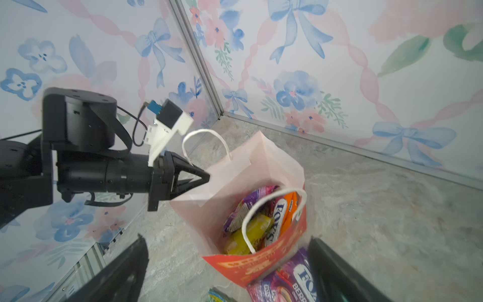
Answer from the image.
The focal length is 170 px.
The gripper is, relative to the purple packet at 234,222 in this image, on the left.
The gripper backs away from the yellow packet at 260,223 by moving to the left.
